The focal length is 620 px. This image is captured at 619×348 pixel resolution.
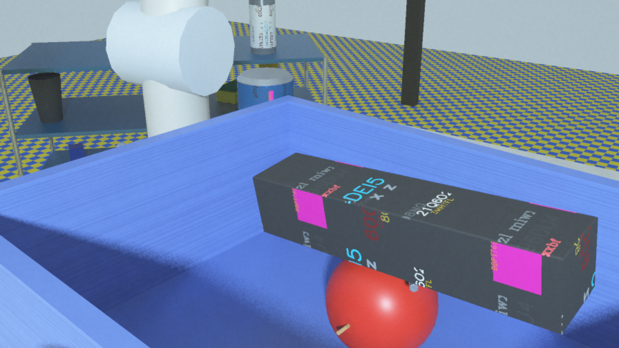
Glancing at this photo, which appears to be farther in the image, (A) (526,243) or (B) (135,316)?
(B) (135,316)

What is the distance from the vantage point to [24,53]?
1.49m

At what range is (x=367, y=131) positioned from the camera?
1.624ft

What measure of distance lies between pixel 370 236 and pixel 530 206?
0.290 ft

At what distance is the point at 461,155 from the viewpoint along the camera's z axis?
17.42 inches

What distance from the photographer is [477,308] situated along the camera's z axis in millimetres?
459

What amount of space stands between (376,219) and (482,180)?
127 millimetres

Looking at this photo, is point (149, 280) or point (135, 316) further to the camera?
point (149, 280)

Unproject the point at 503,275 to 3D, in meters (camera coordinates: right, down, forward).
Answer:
(0.095, 0.049, 0.301)

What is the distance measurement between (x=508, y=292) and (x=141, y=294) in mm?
289

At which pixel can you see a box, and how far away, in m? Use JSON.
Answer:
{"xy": [436, 236], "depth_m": 0.320}

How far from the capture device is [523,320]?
30.4cm

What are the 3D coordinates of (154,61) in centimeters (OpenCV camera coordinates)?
(-14.8, -10.8, 58.9)

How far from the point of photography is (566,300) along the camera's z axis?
0.946 ft

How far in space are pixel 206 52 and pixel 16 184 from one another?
267 mm

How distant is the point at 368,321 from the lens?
0.37m

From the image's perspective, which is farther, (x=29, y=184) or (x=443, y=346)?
(x=443, y=346)

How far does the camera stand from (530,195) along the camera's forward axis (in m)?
0.41
